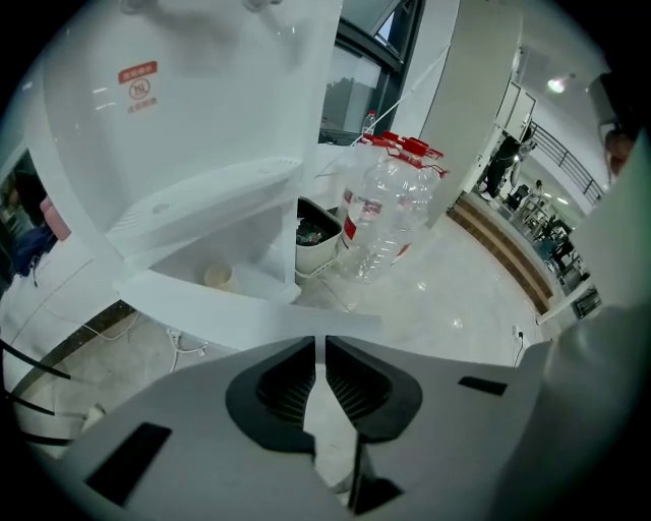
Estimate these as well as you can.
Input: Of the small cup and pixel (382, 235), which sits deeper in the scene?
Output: pixel (382, 235)
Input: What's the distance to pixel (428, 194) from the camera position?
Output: ~35.1cm
